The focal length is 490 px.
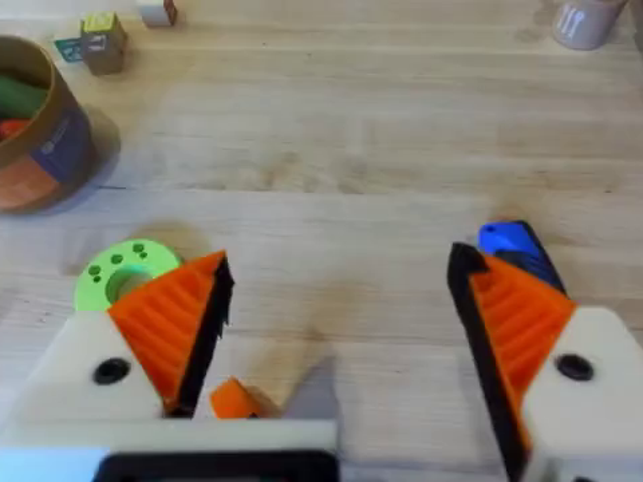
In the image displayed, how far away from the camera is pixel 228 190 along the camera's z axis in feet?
1.53

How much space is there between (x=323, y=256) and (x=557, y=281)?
0.627 ft

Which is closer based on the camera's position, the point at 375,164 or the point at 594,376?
the point at 594,376

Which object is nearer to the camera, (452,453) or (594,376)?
(594,376)

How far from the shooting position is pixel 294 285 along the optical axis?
421 millimetres

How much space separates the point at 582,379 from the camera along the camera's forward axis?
0.361 ft

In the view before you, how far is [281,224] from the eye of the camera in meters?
0.45

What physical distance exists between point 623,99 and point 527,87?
97mm

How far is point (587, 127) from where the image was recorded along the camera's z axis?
1.582 feet

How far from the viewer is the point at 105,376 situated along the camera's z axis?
118 millimetres

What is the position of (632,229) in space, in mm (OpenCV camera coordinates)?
(277, -10, 431)

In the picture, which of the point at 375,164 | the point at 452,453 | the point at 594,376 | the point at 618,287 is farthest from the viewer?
the point at 375,164

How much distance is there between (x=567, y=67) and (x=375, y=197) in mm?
266

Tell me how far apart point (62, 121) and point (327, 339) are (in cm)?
28.8

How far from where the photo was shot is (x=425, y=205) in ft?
1.48

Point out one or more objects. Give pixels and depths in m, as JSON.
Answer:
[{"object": "blue screwdriver", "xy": [512, 244], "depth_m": 0.390}]

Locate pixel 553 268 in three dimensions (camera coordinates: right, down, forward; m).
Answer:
(0.184, 0.022, 0.386)

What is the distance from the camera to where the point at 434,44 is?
543 millimetres
